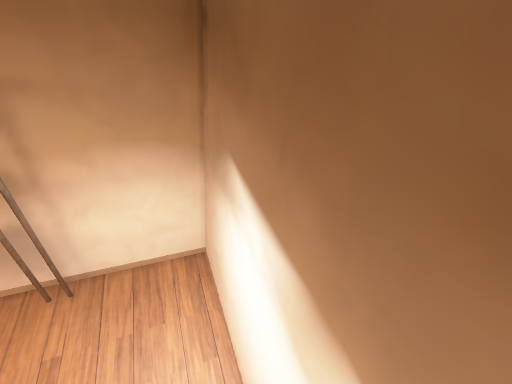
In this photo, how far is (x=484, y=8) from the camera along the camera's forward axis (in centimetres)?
31.7

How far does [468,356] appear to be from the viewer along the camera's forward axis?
39.2 cm

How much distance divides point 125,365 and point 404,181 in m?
2.644

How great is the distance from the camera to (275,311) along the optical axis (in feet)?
3.774

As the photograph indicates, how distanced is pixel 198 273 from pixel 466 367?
278.3cm

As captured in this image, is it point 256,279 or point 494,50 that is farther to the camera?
point 256,279

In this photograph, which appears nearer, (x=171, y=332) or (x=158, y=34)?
(x=158, y=34)

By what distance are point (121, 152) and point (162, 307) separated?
160.3 centimetres

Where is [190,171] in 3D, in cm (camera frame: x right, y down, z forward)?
(-62.6, -19.6, 236.7)

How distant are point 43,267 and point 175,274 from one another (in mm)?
1247

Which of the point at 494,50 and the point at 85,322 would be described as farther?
the point at 85,322

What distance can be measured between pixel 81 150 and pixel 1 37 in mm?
755

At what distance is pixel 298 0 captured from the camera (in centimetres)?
67.2

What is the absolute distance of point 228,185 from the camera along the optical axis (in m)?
1.635

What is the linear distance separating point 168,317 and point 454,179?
2720 mm

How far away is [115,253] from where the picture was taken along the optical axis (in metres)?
2.644

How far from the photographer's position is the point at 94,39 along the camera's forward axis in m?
1.541

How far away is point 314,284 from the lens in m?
0.796

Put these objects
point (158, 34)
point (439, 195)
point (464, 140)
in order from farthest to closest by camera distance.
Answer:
1. point (158, 34)
2. point (439, 195)
3. point (464, 140)

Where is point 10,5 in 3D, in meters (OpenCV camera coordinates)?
(-1.322, -1.005, 1.334)

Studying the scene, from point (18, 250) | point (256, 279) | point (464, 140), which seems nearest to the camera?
point (464, 140)

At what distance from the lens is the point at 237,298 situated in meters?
1.839

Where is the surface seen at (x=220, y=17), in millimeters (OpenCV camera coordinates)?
(-188, -925, 1313)
